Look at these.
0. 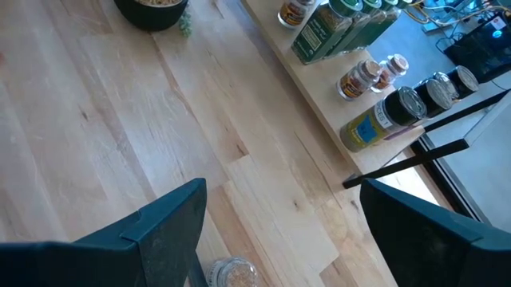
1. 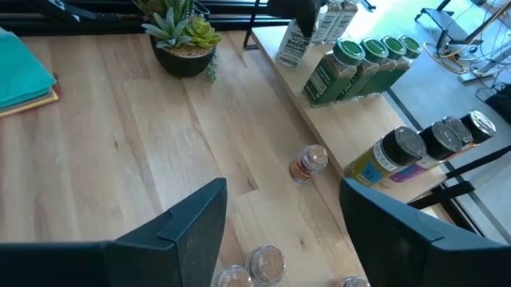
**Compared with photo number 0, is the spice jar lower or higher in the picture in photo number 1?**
Lower.

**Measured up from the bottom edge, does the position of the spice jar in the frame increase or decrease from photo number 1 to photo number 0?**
Increase.

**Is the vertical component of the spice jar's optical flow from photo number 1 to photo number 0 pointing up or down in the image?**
Up.

